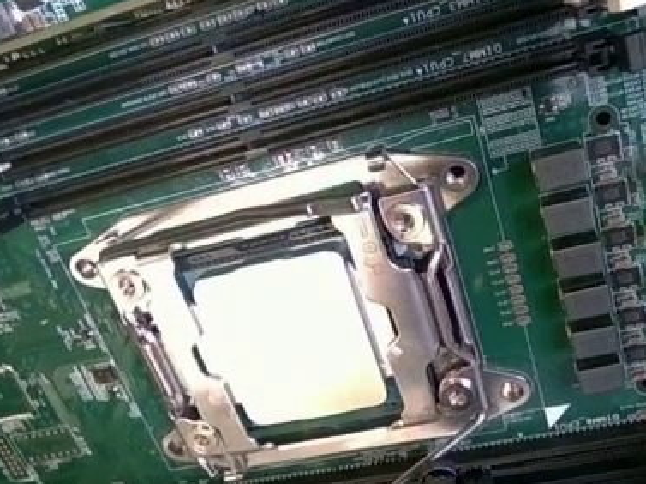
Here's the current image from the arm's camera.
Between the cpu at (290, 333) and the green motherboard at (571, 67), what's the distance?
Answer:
Close to 8.6 centimeters.
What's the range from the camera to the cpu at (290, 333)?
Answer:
Its depth is about 16.1 centimeters.
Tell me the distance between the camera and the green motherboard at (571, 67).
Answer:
The camera is 12.8 centimeters from the green motherboard at (571, 67).
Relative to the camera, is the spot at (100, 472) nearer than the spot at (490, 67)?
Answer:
nope
